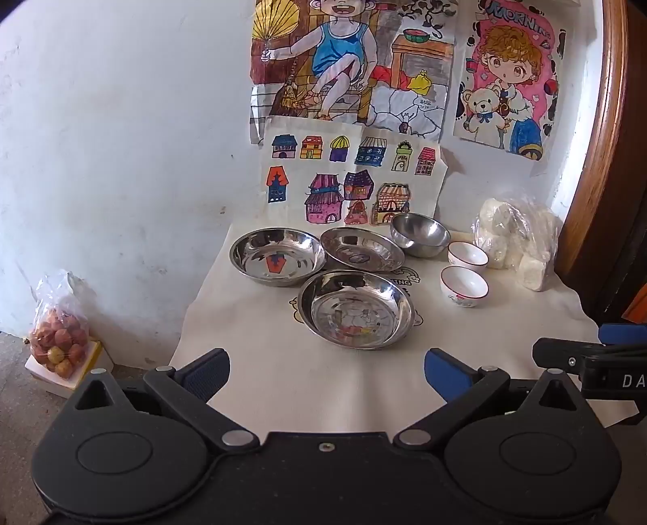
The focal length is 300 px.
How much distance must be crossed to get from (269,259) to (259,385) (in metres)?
0.253

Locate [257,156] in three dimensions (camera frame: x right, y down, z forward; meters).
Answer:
(-0.133, -0.238, 0.543)

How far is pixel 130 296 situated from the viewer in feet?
2.462

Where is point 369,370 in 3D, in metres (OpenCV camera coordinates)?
(0.054, 0.113, 0.356)

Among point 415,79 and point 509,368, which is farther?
point 415,79

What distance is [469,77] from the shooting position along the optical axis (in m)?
0.438

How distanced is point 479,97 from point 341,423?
0.613m

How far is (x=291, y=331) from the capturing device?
39.6 cm

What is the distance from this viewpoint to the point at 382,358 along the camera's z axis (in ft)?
1.216

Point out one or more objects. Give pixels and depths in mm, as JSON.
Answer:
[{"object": "deeper steel bowl", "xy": [419, 234], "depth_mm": 586}, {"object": "far-middle plate", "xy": [362, 249], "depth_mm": 576}]

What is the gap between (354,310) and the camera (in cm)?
42.8

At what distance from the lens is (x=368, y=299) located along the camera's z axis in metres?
0.448

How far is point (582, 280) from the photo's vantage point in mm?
556

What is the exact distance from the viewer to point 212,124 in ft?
1.637

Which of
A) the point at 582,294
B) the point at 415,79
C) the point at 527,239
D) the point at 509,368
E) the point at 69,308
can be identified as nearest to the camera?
the point at 509,368

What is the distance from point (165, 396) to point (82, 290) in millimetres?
992

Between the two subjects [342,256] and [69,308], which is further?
[69,308]

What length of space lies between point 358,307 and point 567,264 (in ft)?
1.828
